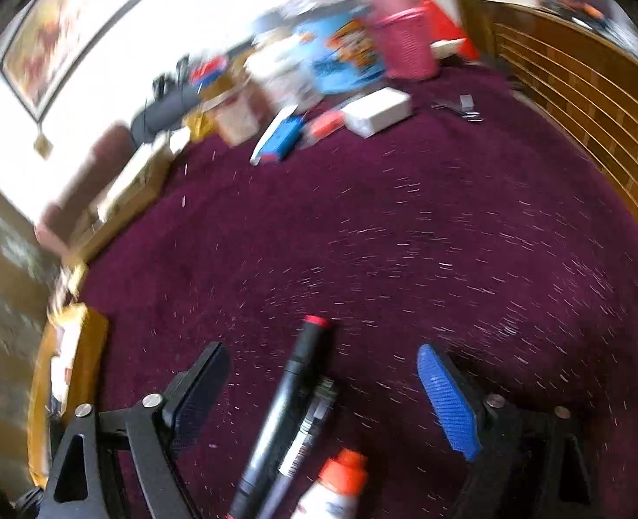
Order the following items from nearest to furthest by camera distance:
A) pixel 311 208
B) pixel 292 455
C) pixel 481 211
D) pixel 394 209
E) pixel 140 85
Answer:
1. pixel 292 455
2. pixel 481 211
3. pixel 394 209
4. pixel 311 208
5. pixel 140 85

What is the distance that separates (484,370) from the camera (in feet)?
0.37

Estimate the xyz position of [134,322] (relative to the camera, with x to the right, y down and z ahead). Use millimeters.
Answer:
(-202, 65, 236)

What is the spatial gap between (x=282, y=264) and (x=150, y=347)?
15.3 cm

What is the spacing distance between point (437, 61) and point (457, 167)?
231mm

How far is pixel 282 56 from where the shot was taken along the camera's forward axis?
27.8 centimetres

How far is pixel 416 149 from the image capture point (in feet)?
0.72

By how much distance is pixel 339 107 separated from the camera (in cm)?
28.2

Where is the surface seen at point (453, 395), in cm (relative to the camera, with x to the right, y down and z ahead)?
(4.4, 4.3, 7.1)

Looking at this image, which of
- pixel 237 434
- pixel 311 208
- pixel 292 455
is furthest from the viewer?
pixel 311 208

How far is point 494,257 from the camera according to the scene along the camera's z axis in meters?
0.14

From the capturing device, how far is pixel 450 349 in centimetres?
12.5

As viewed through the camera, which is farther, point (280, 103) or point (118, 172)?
point (118, 172)

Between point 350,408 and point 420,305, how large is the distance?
0.07 meters

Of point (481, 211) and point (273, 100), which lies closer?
point (481, 211)

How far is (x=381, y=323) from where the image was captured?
0.15 meters

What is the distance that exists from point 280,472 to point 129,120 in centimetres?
211.9

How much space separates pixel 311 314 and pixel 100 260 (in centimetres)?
44.9

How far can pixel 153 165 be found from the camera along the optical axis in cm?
38.0

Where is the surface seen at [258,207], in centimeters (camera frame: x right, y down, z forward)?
(-5.8, -5.1, 25.1)

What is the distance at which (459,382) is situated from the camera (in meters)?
0.07

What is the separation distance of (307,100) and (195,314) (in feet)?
1.01

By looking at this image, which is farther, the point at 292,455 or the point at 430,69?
the point at 430,69
